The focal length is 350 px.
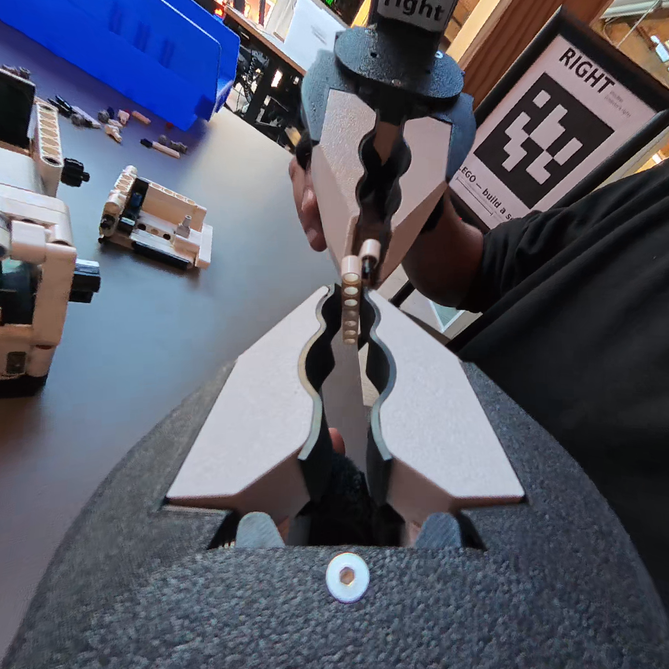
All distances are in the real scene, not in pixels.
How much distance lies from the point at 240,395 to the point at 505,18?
885 millimetres

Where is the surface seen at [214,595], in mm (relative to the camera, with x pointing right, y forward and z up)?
(-16, 49, -35)

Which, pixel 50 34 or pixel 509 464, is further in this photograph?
pixel 50 34

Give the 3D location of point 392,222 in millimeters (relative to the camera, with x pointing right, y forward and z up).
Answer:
(26, 147, 47)

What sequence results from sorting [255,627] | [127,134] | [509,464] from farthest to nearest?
[127,134] > [509,464] > [255,627]

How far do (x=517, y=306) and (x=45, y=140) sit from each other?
12.71 inches

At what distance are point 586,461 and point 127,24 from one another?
54.3 centimetres

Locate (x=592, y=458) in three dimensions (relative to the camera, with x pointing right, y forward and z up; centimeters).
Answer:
(16.1, 21.1, -7.7)

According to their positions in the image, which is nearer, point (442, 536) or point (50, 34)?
point (442, 536)

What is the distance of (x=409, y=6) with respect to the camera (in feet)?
0.607

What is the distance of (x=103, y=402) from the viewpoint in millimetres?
161

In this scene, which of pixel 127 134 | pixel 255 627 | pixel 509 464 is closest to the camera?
pixel 255 627

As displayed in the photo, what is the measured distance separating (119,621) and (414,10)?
0.859 ft

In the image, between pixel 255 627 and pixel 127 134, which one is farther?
pixel 127 134

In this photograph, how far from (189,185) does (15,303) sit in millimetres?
247

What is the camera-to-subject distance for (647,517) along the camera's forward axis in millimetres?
180

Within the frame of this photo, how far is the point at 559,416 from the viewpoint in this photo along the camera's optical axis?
23.8cm

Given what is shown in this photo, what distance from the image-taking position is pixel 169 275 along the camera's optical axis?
0.241 metres

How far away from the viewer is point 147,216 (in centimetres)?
25.9

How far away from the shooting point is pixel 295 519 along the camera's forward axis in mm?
168

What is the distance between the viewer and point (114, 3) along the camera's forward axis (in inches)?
13.57

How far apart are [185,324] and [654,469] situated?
0.918ft

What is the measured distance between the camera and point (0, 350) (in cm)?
13.0
